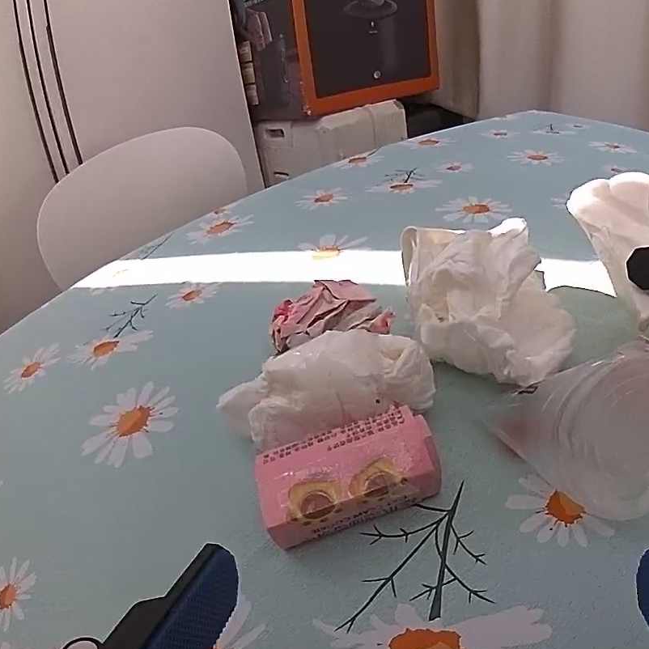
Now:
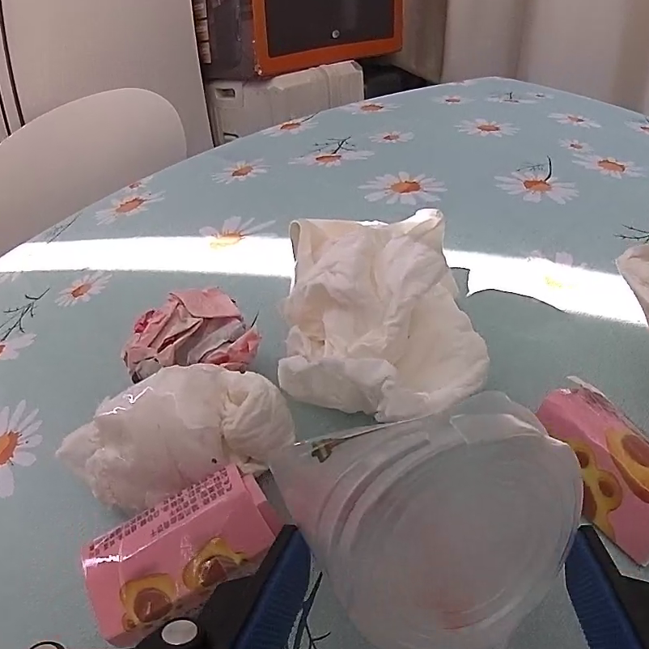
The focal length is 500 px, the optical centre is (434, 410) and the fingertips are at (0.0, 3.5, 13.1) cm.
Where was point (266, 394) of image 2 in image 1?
[417, 351]
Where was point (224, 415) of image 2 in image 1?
[383, 367]
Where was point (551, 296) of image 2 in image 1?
[611, 289]
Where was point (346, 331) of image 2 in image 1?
[466, 306]
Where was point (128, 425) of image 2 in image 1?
[299, 375]
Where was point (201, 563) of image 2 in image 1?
[368, 476]
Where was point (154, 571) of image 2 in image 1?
[324, 478]
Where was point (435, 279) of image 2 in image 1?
[533, 267]
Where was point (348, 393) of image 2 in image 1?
[472, 355]
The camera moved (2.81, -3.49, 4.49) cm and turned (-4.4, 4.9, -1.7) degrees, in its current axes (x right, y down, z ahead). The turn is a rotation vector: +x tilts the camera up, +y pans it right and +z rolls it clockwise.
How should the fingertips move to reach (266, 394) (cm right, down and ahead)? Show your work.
In image 1: (417, 351)
Lens distortion: small
With the camera's turn undone = (417, 351) rotated by (4.4, -4.9, 1.7) degrees = (376, 310)
Parallax in x = 376 - 266 = 110 px
Pixels from centre = 376 - 434 = -58 px
Depth = (focal length * move right - pixels from centre * move ahead) / parallax = (500 * 2.81 - (-58) * 4.49) / 110 = (1405 - (-260.42)) / 110 = 1665.42 / 110 = 15.1 cm
Right of the camera: about -5.3 cm
Down from the camera: about -0.5 cm
Offset = (right, down, depth) - fingertips = (-5.3, -0.5, 15.1) - (0.0, 3.5, 13.1) = (-5.3, -4.0, 2.0) cm
Between the fingers? no
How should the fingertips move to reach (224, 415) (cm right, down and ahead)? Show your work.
In image 1: (383, 367)
Lens distortion: too large to triangulate
Estimated depth: about 14.1 cm
Right of the camera: about -6.3 cm
Down from the camera: about 0.1 cm
Offset = (right, down, depth) - fingertips = (-6.3, 0.1, 14.1) - (0.0, 3.5, 13.1) = (-6.3, -3.4, 1.0) cm
Between the fingers? no
